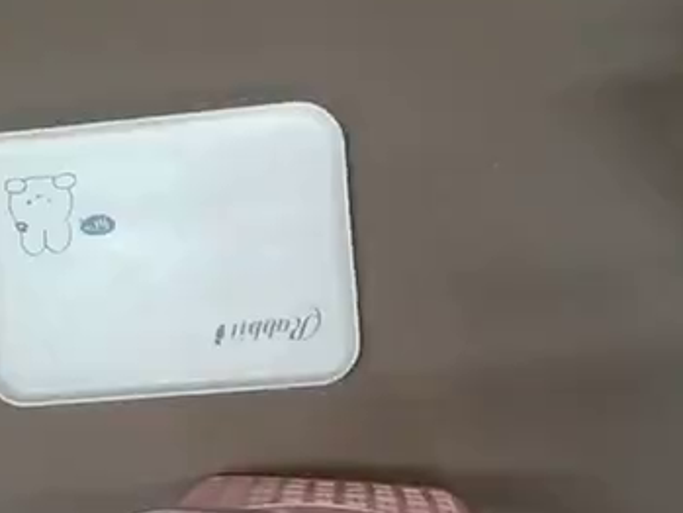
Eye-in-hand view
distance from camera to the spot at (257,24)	61 centimetres
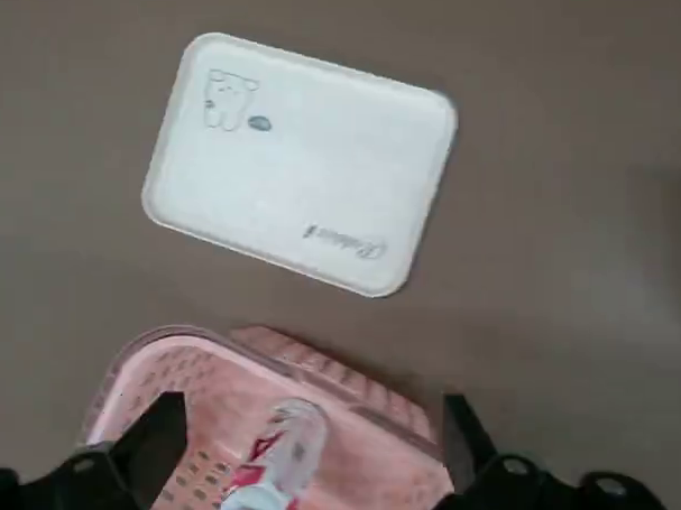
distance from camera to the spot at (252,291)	49 centimetres
